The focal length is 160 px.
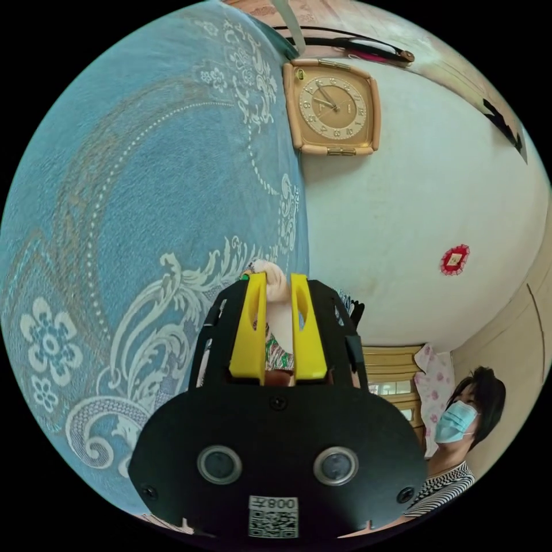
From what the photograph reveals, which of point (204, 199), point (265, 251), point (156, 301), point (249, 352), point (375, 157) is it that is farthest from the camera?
point (375, 157)

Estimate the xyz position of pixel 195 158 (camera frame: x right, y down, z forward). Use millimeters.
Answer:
(-71, -103, 103)

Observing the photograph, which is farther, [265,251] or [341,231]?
[341,231]

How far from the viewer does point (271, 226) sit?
12.40 inches

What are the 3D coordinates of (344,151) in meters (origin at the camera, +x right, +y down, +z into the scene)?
(0.240, -0.462, 0.443)

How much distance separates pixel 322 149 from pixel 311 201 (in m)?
0.294

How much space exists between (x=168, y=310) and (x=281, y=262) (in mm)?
333

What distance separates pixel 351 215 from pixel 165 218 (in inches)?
32.60

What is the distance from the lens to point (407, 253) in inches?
30.85

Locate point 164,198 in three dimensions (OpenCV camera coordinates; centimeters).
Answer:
(-7.8, -5.6, 8.5)

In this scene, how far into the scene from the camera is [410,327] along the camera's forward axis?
1318mm

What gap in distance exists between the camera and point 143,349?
7.5cm

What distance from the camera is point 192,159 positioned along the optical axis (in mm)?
101

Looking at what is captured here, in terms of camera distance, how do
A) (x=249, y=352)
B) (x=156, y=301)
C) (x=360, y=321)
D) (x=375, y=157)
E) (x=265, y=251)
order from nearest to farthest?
(x=249, y=352) < (x=156, y=301) < (x=265, y=251) < (x=375, y=157) < (x=360, y=321)

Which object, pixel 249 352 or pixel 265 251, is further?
pixel 265 251

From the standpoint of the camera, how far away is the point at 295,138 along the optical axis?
0.402 m

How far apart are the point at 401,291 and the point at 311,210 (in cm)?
92.2

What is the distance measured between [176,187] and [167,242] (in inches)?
1.69

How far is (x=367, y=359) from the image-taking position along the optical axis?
1.642m

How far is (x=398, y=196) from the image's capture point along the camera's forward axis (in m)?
0.583

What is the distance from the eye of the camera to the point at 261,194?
25.2 centimetres

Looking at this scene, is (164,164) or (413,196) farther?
(413,196)

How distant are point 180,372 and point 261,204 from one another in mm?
258
